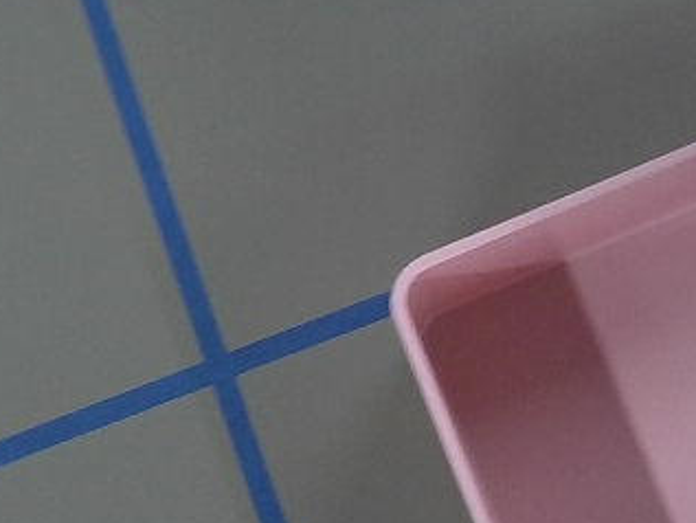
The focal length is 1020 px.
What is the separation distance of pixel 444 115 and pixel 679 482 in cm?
17.6

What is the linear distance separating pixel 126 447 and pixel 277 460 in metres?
0.063

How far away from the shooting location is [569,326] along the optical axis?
1.347 feet

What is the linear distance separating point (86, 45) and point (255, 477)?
7.77 inches

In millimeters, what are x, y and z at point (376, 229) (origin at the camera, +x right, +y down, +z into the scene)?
(12, -13, 425)

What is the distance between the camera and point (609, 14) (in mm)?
433

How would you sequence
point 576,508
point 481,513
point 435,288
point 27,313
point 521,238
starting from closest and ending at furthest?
point 481,513, point 521,238, point 435,288, point 576,508, point 27,313

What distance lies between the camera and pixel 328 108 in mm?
433

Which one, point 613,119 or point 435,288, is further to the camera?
point 613,119

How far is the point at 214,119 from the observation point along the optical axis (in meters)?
0.435

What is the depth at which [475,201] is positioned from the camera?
1.392ft

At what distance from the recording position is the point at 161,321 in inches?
16.65

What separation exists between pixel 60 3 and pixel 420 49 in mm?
156

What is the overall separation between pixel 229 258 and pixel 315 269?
0.036 metres

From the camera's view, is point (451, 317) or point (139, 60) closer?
point (451, 317)

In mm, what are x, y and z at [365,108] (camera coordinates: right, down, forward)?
(7, -64, 433)

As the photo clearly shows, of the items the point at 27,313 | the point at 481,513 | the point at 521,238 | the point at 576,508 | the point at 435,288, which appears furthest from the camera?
the point at 27,313

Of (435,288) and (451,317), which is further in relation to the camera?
(451,317)

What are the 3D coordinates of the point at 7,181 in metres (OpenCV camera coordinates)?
(-0.144, -0.034, 0.435)

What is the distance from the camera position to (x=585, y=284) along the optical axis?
0.413 meters

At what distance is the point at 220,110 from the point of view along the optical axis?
436mm

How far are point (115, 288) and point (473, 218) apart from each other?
0.151 meters

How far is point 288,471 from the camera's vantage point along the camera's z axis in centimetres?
41.2
